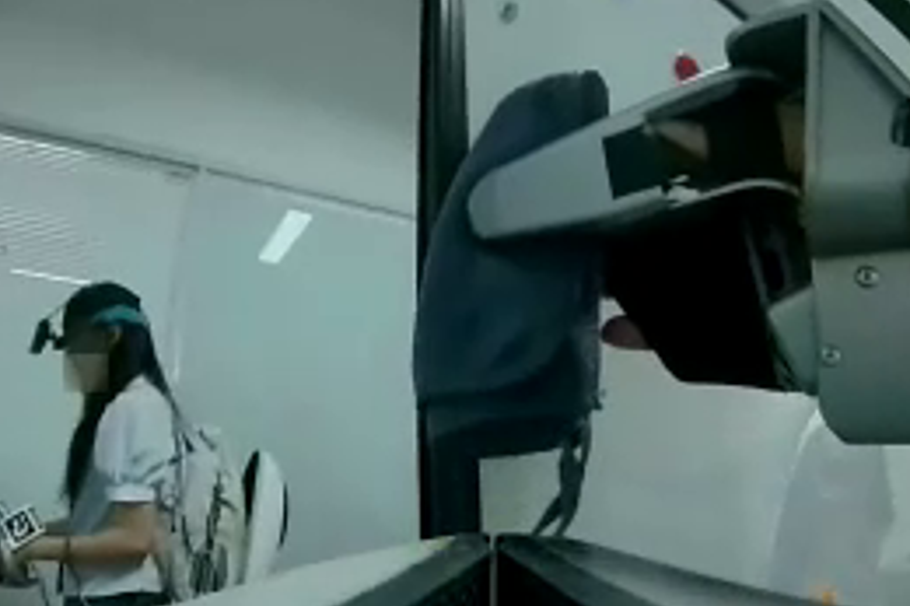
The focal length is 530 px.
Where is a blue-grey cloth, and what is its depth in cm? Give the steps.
Location: (505, 362)
Edge pixels: (422, 298), (601, 303)
Apparent size = √((601 − 422)² + (303 − 298)²) = 179 px
Physical size ≈ 5.9 cm
Distance = focal length × physical size / apparent size = 530 × 5.9 / 179 = 17.5 cm
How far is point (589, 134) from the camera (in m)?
0.159
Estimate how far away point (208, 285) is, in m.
1.950
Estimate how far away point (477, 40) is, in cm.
25.6
